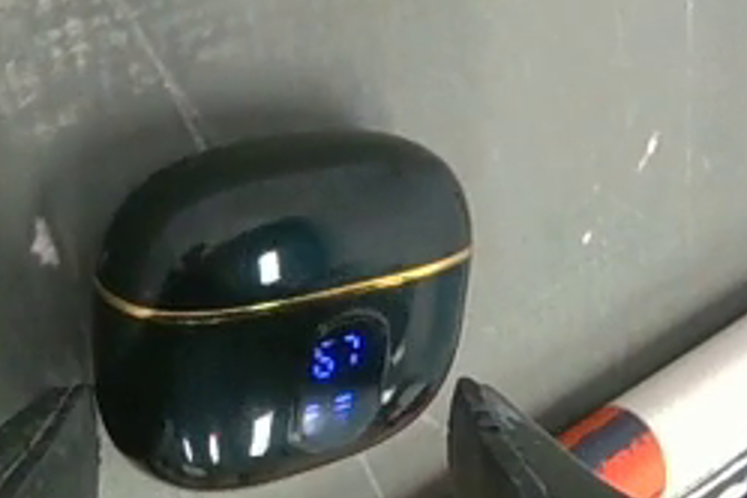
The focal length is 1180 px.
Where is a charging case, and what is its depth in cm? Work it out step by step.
Location: (277, 310)
Endpoints: (283, 136), (283, 478)
Apparent span = 478 − 136 = 342 px
Actual span ≈ 4.3 cm
Depth = focal length × actual span / apparent span = 1180 × 4.3 / 342 = 14.8 cm
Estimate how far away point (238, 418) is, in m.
0.141
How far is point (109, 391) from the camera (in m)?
0.142
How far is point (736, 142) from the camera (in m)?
0.216
